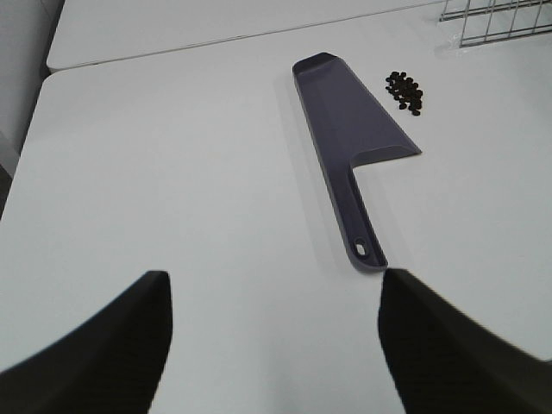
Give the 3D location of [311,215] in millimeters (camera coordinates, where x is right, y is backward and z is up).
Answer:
(40, -454, -29)

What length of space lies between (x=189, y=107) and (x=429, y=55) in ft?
1.16

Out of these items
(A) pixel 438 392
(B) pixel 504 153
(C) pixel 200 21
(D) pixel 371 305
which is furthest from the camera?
(C) pixel 200 21

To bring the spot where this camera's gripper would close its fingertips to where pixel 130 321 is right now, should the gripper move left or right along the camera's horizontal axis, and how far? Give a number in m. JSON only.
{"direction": "left", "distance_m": 0.030}

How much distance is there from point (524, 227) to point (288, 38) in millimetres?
445

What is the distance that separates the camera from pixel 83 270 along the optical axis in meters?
0.43

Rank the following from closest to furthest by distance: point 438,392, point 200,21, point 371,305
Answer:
1. point 438,392
2. point 371,305
3. point 200,21

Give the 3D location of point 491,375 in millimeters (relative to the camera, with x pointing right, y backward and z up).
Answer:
(35, -70, -30)

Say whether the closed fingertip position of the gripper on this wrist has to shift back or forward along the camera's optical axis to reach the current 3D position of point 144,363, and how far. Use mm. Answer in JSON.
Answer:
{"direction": "back", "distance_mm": 22}

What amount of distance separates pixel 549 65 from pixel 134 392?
67.1 cm

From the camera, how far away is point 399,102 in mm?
559

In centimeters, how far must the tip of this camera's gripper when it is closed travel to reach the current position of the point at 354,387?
26.0

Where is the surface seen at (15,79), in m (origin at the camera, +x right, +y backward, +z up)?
(-0.377, -0.627, 0.158)

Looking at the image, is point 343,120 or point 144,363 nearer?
point 144,363

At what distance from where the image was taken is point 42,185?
0.52 m

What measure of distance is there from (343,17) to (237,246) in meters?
0.47

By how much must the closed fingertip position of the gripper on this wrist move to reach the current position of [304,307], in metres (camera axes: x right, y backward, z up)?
(0.028, -0.265, -0.076)

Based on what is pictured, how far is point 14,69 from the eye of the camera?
2.073 feet

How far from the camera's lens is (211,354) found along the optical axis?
0.37m

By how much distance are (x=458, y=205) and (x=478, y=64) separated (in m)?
0.26

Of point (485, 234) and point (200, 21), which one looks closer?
point (485, 234)

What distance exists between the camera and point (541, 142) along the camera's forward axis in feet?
1.62

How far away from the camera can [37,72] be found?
2.294 feet

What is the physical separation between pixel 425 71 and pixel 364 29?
140 mm

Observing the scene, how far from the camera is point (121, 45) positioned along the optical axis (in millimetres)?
714

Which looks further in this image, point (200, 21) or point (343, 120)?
point (200, 21)

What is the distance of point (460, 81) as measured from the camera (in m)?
0.58
